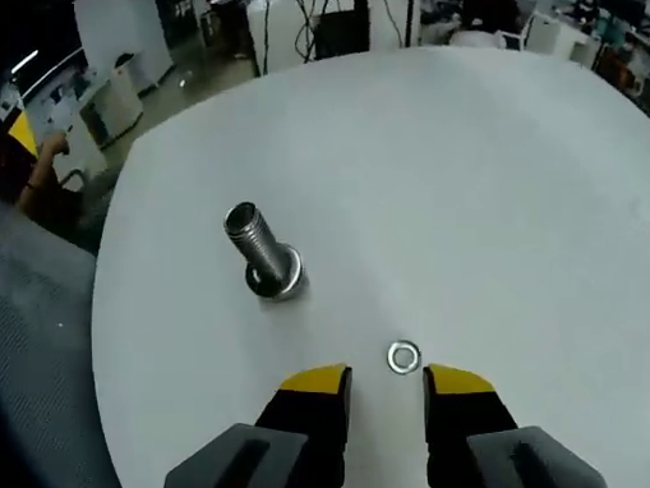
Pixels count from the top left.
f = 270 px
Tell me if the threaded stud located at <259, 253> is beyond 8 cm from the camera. Yes
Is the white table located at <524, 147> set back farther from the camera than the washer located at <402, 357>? Yes
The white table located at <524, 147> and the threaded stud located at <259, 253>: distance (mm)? About 267 mm
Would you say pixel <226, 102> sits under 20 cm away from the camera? No
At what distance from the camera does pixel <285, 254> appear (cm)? About 15.5 cm
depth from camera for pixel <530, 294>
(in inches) About 5.3 in
